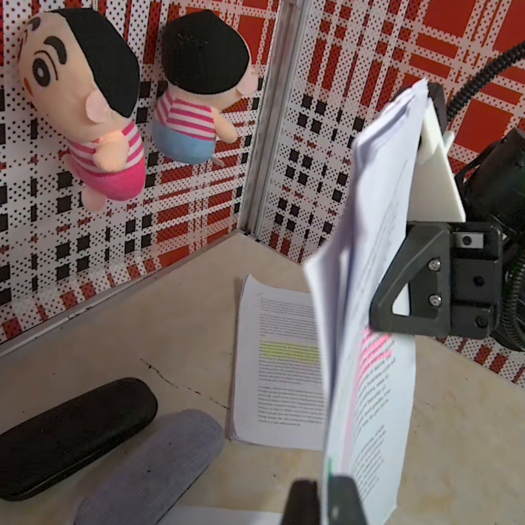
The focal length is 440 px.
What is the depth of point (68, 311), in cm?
61.9
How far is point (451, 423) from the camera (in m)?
0.63
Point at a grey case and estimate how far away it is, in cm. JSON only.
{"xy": [118, 514], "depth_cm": 38.7}
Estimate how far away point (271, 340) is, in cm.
66.8
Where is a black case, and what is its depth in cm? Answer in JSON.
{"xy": [44, 448], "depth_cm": 41.5}
